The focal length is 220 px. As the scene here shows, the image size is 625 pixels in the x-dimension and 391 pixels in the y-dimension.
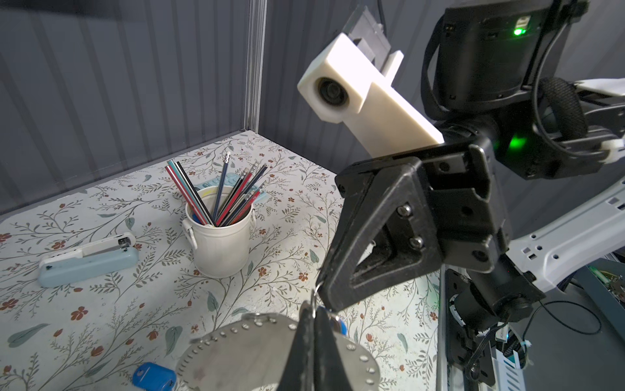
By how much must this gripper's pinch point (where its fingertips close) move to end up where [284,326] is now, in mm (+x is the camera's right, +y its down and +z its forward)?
(-13, 7, 10)

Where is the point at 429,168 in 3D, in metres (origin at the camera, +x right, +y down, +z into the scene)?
(0.070, -0.015, 0.133)

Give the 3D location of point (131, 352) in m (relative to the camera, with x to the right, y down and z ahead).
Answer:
(-0.226, 0.183, 0.273)

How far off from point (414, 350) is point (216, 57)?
785 millimetres

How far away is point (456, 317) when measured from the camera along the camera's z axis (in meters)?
0.404

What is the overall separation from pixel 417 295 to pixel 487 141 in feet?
1.320

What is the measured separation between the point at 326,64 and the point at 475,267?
132 millimetres

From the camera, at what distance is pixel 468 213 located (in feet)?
0.406

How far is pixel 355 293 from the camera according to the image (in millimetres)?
117

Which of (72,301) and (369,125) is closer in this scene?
(369,125)

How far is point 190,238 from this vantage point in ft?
1.038

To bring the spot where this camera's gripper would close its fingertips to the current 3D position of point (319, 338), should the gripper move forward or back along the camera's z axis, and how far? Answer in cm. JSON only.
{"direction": "back", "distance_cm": 1.9}

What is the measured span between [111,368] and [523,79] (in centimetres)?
47.9

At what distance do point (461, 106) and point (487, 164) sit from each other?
0.075m

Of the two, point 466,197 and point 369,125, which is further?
point 369,125

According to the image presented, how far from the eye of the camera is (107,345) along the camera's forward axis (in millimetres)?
273

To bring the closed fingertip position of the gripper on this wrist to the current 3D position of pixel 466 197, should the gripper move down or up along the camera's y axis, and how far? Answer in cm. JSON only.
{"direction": "up", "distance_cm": 5.0}

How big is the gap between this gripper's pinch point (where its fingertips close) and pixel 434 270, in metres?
0.088

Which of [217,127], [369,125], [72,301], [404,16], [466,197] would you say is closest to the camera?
[466,197]

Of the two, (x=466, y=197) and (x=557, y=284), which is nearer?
(x=466, y=197)

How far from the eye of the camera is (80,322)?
0.931 ft

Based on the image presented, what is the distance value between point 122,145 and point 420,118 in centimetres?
63.0

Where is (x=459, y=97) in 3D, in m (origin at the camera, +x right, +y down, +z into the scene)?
(0.110, -0.068, 0.164)

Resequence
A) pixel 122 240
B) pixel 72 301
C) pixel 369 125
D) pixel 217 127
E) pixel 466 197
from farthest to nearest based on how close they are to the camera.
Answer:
1. pixel 217 127
2. pixel 122 240
3. pixel 72 301
4. pixel 369 125
5. pixel 466 197

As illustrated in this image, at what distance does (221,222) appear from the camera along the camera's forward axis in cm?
37.0

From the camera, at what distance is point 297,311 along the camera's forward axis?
0.359m

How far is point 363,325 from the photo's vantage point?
1.201ft
